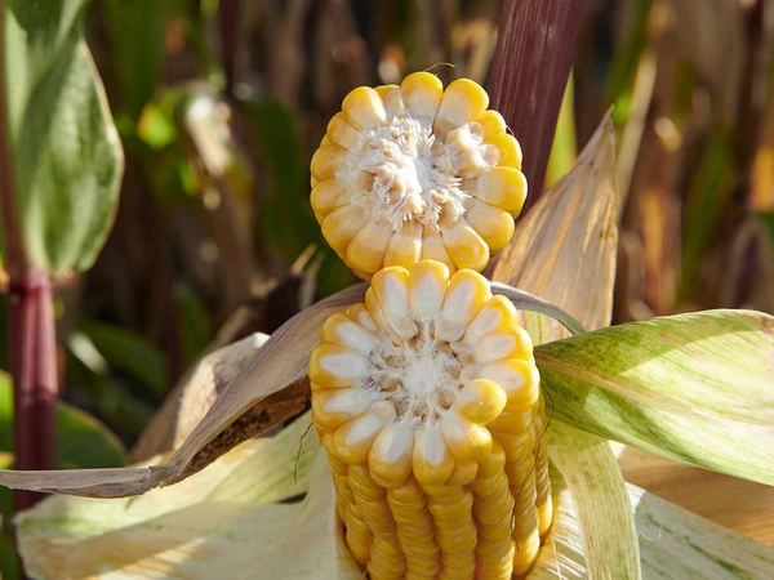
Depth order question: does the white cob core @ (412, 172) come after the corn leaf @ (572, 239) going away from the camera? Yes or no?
no
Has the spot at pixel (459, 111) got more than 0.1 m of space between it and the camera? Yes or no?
yes
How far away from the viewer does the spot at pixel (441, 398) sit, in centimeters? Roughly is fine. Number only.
28
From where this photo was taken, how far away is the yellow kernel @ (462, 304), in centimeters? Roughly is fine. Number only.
28
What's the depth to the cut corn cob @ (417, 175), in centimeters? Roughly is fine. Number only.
29
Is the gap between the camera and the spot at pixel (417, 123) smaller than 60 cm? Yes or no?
yes
